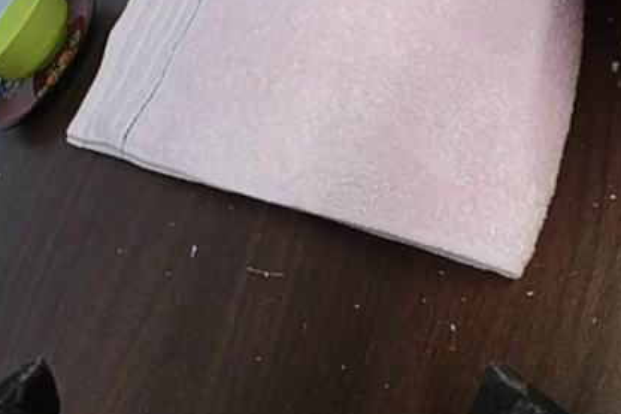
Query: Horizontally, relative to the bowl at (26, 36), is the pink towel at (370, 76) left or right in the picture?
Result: right
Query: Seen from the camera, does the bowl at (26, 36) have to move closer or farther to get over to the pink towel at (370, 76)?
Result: closer
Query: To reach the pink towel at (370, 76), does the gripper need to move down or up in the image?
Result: up
